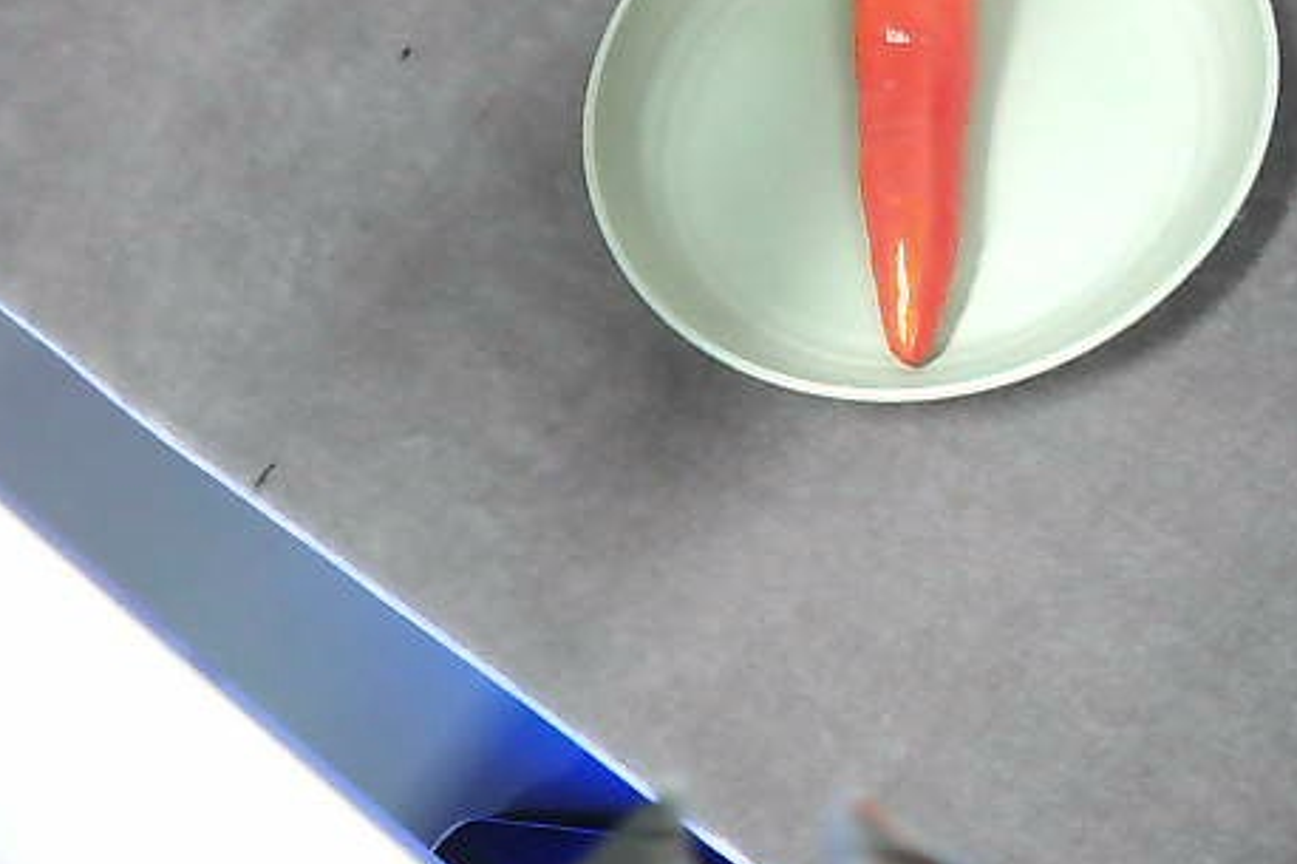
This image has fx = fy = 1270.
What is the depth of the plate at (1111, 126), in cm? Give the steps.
Actual size ≈ 19.2 cm
Opposite edges: (584, 150), (1264, 150)
Apparent size = 1264 - 584 = 680 px
Depth = focal length · actual size / apparent size = 1270 · 19.2 / 680 = 35.9 cm
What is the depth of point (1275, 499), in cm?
33.5
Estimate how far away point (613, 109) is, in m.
0.393
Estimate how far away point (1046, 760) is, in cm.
32.8
